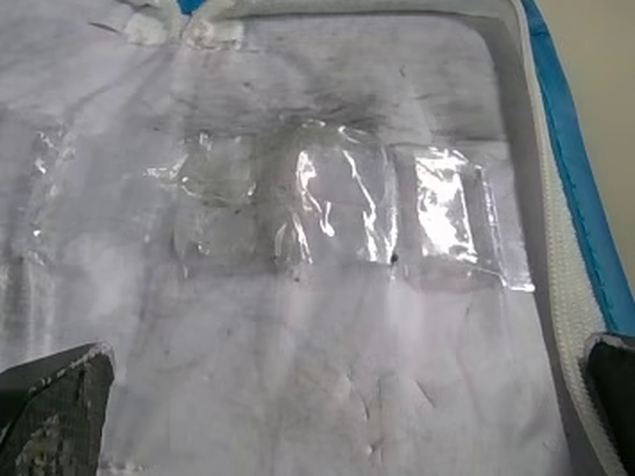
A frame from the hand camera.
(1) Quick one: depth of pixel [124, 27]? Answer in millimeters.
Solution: approx. 166 millimeters
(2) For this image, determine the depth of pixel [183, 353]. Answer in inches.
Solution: approx. 4 inches
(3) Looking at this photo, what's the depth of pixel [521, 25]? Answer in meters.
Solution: approx. 0.17 meters
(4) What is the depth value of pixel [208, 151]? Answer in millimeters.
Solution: approx. 134 millimeters
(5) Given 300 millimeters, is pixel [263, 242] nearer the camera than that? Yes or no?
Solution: yes
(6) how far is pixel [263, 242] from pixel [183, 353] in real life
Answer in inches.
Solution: approx. 1 inch
